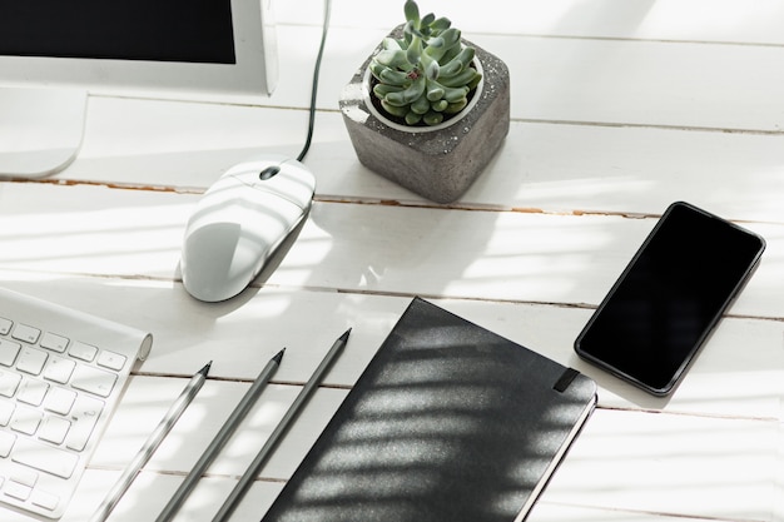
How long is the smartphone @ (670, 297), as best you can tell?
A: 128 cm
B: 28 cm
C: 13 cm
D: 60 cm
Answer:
C
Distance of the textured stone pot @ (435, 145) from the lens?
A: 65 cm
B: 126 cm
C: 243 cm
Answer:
B
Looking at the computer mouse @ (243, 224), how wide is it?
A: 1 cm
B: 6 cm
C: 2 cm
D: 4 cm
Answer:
B
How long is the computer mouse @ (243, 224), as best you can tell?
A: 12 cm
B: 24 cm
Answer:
A
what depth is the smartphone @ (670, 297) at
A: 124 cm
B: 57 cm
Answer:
A
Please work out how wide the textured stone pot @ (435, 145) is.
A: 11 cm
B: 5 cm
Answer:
A
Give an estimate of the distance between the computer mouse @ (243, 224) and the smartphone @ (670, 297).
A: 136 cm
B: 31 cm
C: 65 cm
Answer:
B
